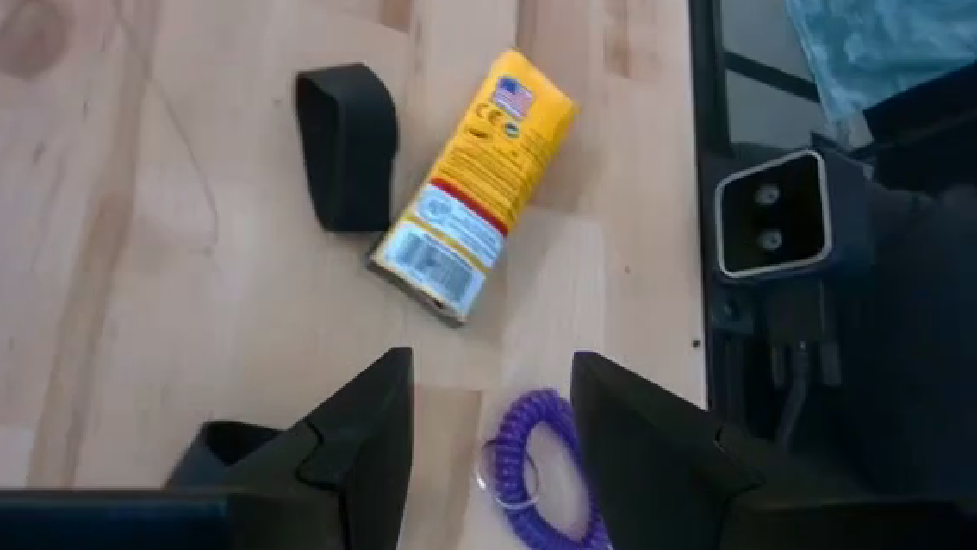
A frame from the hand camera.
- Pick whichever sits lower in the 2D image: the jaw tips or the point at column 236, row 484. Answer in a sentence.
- In the 2D image, the point at column 236, row 484 appears lower than the jaw tips.
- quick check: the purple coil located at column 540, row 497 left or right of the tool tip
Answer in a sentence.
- With the gripper as reference, the purple coil located at column 540, row 497 sits to the right.
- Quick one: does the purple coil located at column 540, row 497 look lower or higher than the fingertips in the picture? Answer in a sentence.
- The purple coil located at column 540, row 497 is lower in the picture.
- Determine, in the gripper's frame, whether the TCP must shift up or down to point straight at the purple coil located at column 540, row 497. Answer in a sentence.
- For pointing at the purple coil located at column 540, row 497, the required vertical shift in the gripper's frame is down.
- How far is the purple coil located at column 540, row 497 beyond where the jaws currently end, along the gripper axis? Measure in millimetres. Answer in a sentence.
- Along the tool axis, the purple coil located at column 540, row 497 sits beyond the tool tip by 56 mm.
